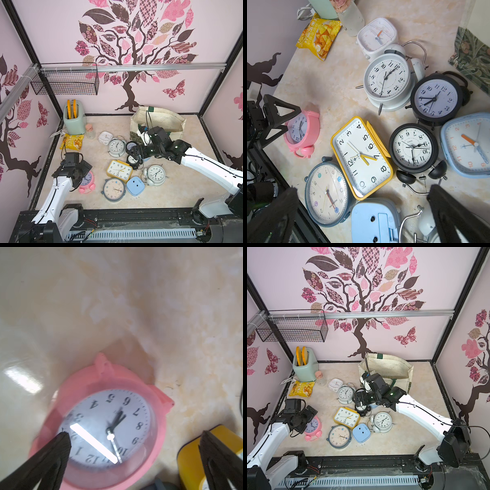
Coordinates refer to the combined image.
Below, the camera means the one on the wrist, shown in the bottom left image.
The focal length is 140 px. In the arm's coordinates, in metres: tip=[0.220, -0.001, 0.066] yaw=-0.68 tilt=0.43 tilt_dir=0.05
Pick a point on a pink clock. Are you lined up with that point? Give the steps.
Pink clock: at (111, 428)
Spot straight below the gripper: (123, 419)
Offset right in the picture ≈ -0.011 m
Offset up in the picture ≈ -0.006 m
Picture right, in the arm's axes = (cos(yaw), sin(yaw)) = (cos(-0.68), sin(-0.68)) = (0.778, -0.629)
Picture up, in the arm's axes = (-sin(yaw), cos(yaw)) = (0.629, 0.778)
Move = offset right × picture right + offset up × picture up = -0.011 × (0.778, -0.629) + (-0.006) × (0.629, 0.778) = (-0.012, 0.002) m
Target = tip + move = (0.220, -0.001) + (-0.012, 0.002) = (0.208, 0.001) m
Distance to move = √((-0.012)² + 0.002²) = 0.012 m
Lined up (within 0.02 m)? 0.012 < 0.02, so yes
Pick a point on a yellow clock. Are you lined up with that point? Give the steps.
Yellow clock: at (189, 461)
Spot straight below the gripper: (123, 419)
Offset right in the picture ≈ 0.092 m
Offset up in the picture ≈ -0.085 m
Picture right, in the arm's axes = (cos(yaw), sin(yaw)) = (cos(-0.68), sin(-0.68)) = (0.778, -0.629)
Picture up, in the arm's axes = (-sin(yaw), cos(yaw)) = (0.629, 0.778)
Move = offset right × picture right + offset up × picture up = 0.092 × (0.778, -0.629) + (-0.085) × (0.629, 0.778) = (0.018, -0.124) m
Target = tip + move = (0.220, -0.001) + (0.018, -0.124) = (0.238, -0.125) m
Distance to move = √(0.018² + (-0.124)²) = 0.125 m
Lined up (within 0.02 m)? 0.125 ≥ 0.02, so no
